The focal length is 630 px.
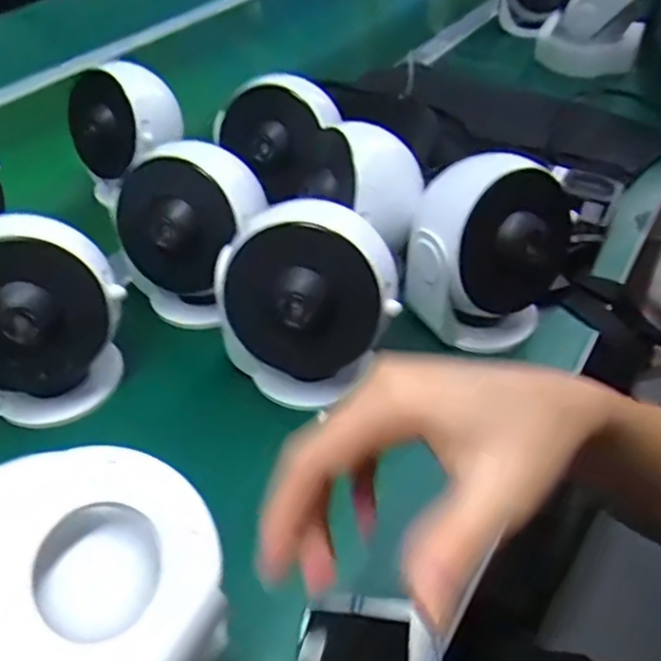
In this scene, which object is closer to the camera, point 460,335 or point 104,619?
point 104,619

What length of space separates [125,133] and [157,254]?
0.598ft

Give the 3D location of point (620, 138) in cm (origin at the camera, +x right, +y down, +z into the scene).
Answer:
(34.3, -22.8, 74.1)

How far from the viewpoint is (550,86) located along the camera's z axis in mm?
786

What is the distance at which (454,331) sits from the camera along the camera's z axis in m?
0.444

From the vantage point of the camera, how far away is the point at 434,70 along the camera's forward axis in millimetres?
794

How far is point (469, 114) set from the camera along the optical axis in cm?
85.3

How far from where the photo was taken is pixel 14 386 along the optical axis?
390mm

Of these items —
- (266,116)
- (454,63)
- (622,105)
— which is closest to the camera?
(266,116)

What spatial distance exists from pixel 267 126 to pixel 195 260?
149 millimetres

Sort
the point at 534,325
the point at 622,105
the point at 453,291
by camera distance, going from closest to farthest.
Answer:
the point at 453,291, the point at 534,325, the point at 622,105

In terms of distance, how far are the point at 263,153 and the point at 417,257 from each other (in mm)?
179

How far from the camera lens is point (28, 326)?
366 millimetres

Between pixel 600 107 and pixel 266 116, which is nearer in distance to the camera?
pixel 266 116

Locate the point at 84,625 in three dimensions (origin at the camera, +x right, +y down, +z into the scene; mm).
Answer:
(-83, 99, 211)

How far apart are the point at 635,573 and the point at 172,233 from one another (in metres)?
0.401

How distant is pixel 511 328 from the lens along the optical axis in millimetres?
462

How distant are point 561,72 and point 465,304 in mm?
582

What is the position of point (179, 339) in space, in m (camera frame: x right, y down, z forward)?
(-0.114, 0.007, 0.475)

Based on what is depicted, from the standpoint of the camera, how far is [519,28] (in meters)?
1.018

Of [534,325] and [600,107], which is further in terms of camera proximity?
[600,107]

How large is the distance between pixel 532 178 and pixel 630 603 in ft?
1.008

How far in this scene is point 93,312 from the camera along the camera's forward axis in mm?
388
